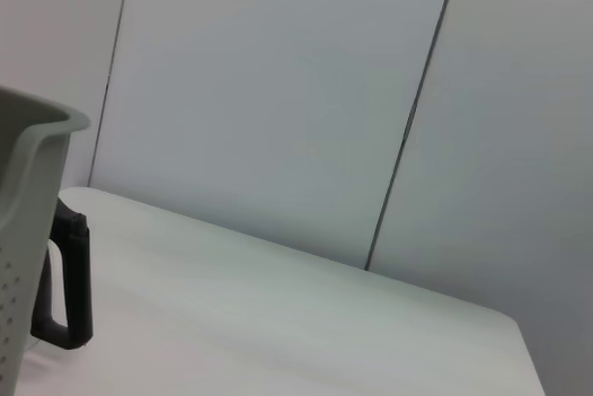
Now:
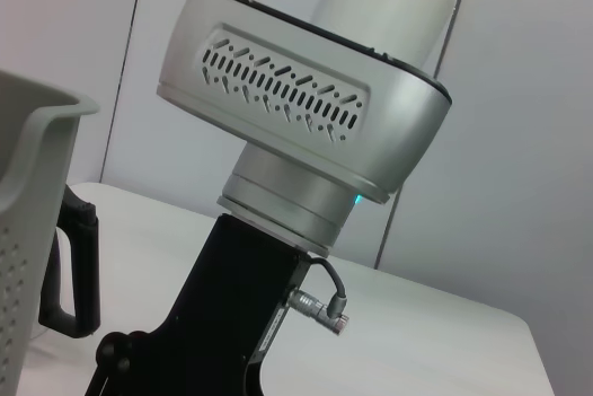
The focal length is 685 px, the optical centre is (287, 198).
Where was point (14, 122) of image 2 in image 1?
[3, 137]
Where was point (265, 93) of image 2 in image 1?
moved
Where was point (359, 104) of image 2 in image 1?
moved
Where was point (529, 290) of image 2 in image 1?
[518, 288]
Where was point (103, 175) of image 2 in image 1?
[91, 177]
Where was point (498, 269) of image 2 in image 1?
[488, 267]
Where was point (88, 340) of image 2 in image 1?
[81, 350]
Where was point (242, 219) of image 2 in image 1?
moved
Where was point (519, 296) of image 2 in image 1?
[508, 293]
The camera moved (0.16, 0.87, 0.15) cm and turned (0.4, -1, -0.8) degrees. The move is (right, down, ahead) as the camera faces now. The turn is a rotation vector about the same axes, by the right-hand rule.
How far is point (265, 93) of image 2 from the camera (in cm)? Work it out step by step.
In image 1: it moved, so can't triangulate
Estimated depth ≈ 26.0 cm
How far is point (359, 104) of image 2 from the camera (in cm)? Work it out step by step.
In image 1: it moved, so can't triangulate
Estimated depth ≈ 25.3 cm
